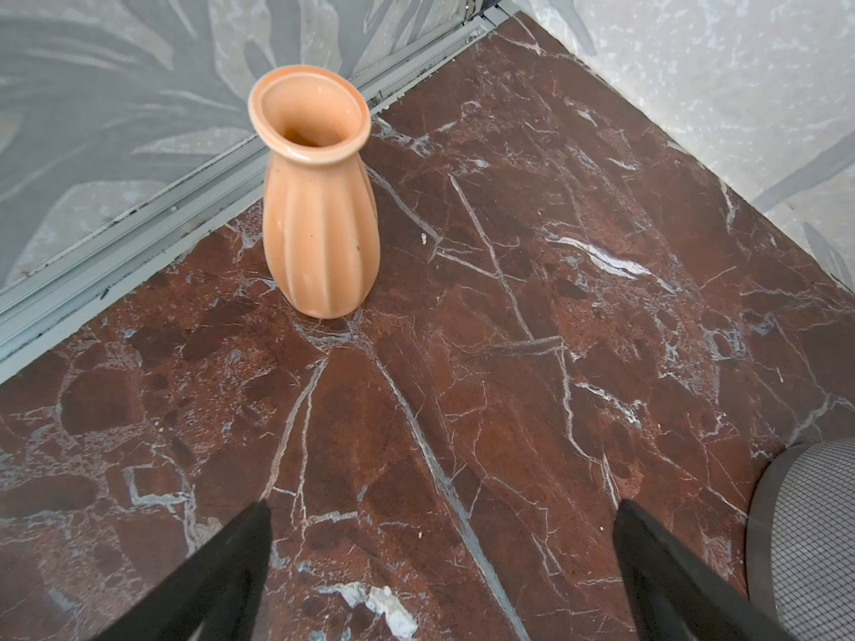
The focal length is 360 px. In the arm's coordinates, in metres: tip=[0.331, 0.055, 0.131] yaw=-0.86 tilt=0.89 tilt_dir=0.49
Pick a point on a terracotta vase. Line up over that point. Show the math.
Terracotta vase: pixel (309, 110)
Where the gripper would land: (381, 502)
Error right in the image ≈ -0.048 m
Error up in the image ≈ 0.128 m
Image right, in the arm's axes = (cos(yaw), sin(yaw)) = (cos(-0.86), sin(-0.86)) = (0.652, -0.758)
Image up, in the arm's axes = (-sin(yaw), cos(yaw)) = (0.758, 0.652)
Move = error right × image right + error up × image up = -0.048 × (0.652, -0.758) + 0.128 × (0.758, 0.652) = (0.066, 0.120) m
New position = tip + move = (0.331, 0.055) + (0.066, 0.120) = (0.397, 0.175) m
Length of the move = √(0.066² + 0.120²) = 0.137 m
Lined up to begin with (within 0.02 m)? 0.137 ≥ 0.02, so no
